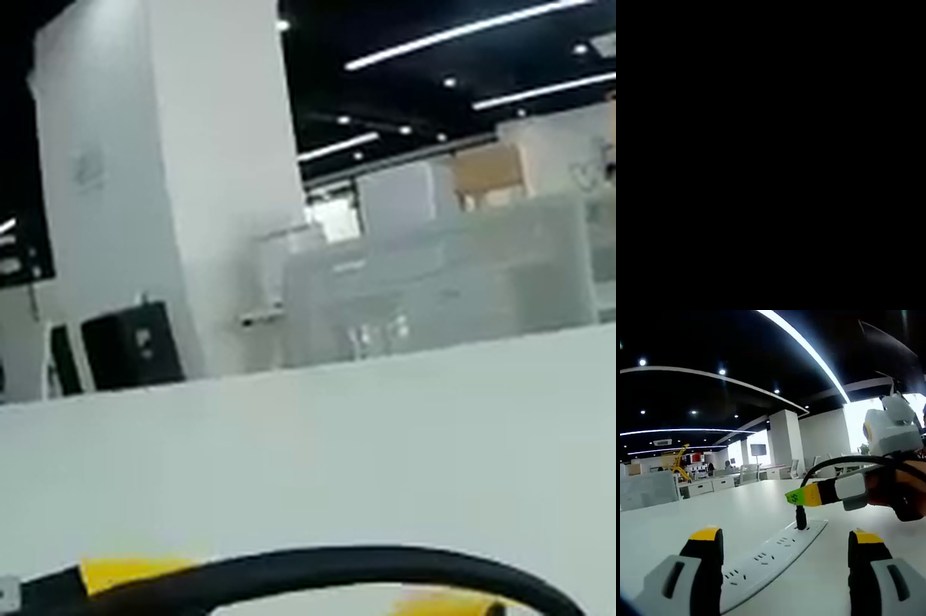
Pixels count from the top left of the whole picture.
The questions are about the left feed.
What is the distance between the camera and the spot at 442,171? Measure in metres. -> Estimated at 2.310 m.
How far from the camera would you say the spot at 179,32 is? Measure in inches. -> About 113.5 in.
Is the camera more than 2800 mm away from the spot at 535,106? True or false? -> True
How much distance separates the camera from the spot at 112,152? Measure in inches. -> I'd say 116.5 in.
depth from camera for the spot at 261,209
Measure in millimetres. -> Depth: 3303 mm.
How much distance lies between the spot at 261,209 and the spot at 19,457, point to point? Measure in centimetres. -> I get 263.8 cm.
